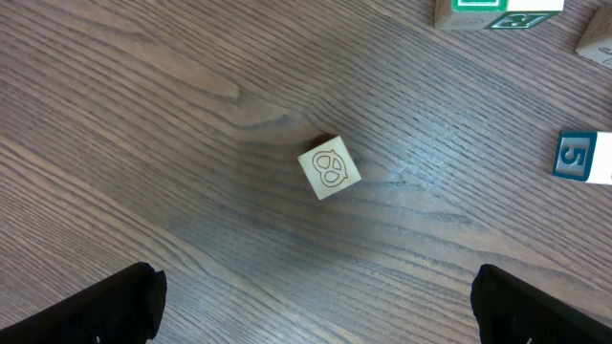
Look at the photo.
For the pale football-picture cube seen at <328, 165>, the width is three centimetres.
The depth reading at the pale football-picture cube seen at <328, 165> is nineteen centimetres.
